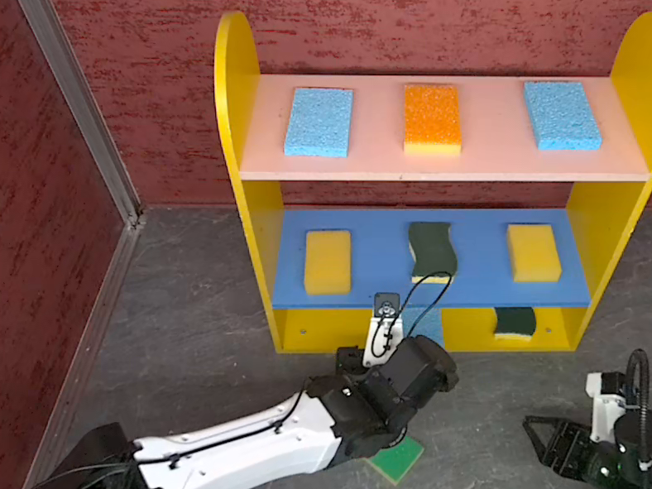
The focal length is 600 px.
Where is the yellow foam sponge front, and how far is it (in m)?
(535, 257), 0.939 m
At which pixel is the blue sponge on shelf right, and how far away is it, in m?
(561, 117), 0.759 m
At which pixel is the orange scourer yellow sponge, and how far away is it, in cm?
(431, 113), 74.8 cm
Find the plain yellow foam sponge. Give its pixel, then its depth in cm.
(328, 253), 95.3 cm
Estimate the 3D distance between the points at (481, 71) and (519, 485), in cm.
66.8
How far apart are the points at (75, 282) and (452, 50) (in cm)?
77.9
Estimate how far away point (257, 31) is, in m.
0.964
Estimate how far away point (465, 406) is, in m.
0.962
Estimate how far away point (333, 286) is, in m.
0.911
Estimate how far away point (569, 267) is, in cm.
94.8
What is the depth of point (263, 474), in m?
0.526
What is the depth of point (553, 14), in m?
0.936
